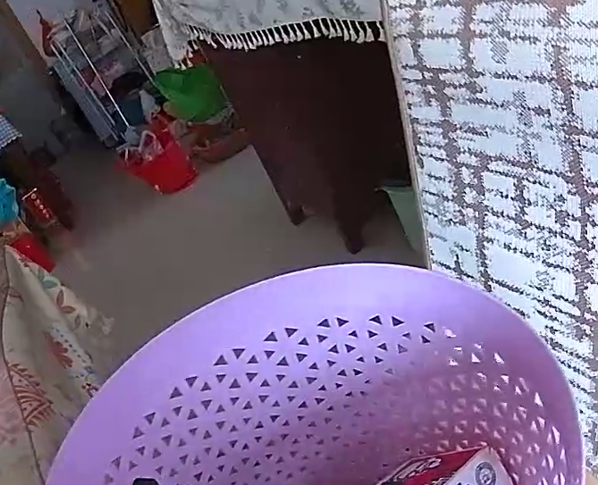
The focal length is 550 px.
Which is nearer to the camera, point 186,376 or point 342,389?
point 186,376

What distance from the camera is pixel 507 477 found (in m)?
0.237

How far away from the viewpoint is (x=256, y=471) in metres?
0.305

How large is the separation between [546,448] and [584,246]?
227 mm

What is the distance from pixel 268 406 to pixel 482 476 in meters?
0.124

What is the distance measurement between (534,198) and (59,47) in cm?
397.1

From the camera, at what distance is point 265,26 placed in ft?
3.948

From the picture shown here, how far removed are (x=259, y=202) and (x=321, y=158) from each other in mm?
743

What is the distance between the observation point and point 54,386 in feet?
1.244

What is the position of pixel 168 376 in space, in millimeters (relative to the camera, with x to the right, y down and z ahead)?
(-65, 66, 262)

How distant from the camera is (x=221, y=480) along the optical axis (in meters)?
0.290

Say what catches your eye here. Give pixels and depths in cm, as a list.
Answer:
- lilac perforated wastebasket (187,397): 27.1 cm

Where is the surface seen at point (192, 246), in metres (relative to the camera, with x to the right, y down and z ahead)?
(-0.416, 0.013, 2.134)

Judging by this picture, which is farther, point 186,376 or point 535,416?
point 186,376

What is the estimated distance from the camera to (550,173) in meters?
0.377

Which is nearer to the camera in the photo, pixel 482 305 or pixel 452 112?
pixel 482 305

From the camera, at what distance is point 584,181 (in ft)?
1.154

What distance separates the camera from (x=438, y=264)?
54.3cm
